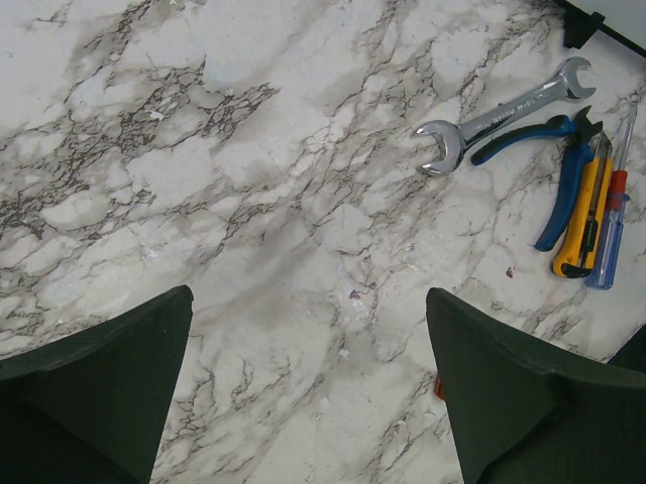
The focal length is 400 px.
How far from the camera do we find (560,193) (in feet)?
1.231

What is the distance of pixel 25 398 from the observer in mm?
67

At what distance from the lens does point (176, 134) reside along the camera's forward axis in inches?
10.98

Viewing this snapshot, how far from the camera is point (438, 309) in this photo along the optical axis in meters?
0.134

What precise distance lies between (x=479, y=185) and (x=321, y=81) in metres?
0.165

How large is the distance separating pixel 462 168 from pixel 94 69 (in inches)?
11.60

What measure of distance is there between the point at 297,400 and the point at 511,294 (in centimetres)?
21.2

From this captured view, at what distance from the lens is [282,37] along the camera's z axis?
305mm

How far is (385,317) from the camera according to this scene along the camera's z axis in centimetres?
32.0

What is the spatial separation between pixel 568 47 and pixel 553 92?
0.055 metres

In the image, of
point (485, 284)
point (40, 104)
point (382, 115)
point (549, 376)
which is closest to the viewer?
point (549, 376)

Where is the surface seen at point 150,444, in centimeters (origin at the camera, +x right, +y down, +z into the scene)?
(-5.1, 5.8, 11.5)

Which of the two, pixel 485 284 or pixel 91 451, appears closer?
pixel 91 451

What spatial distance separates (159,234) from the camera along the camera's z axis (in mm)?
273

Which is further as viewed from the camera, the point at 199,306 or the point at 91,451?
the point at 199,306

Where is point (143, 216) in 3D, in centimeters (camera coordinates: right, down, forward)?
(-12.5, -2.1, 27.0)

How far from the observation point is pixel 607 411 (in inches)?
2.14

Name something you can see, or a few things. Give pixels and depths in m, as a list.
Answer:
- screwdriver (612,226): 0.378 m
- yellow utility knife (585,217): 0.367 m
- wrench (501,116): 0.355 m
